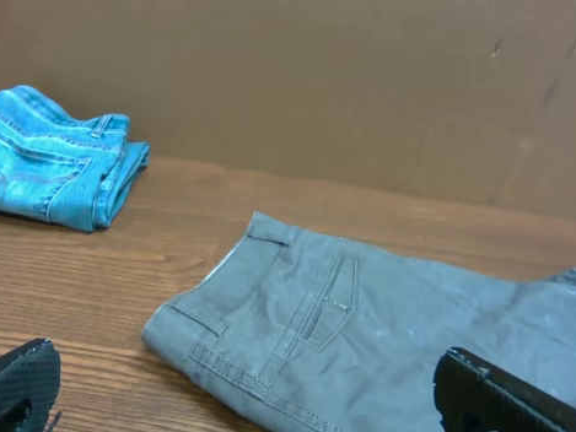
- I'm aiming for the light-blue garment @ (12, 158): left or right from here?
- Left.
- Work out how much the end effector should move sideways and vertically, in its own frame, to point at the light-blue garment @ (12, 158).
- 26.6 cm left and 5.9 cm down.
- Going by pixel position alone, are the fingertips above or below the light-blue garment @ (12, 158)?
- Below.
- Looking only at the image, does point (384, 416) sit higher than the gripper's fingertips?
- No.
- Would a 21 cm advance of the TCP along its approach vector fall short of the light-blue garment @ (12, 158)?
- Yes.
